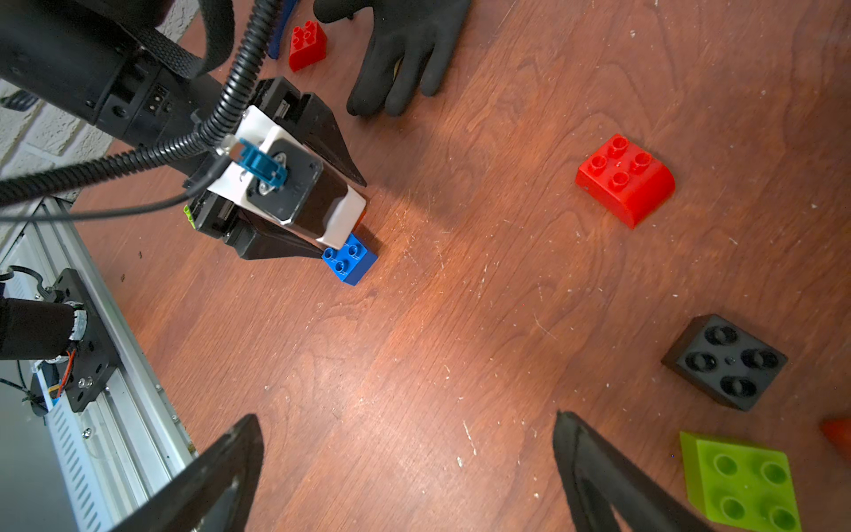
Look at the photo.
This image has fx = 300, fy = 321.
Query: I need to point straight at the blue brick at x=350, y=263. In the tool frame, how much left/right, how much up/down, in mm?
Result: left: 50, then down: 20
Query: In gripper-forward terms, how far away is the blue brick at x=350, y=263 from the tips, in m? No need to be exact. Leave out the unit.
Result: 0.15
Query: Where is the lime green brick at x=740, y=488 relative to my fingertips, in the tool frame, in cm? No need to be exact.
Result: right: 15, then down: 6, then forward: 2
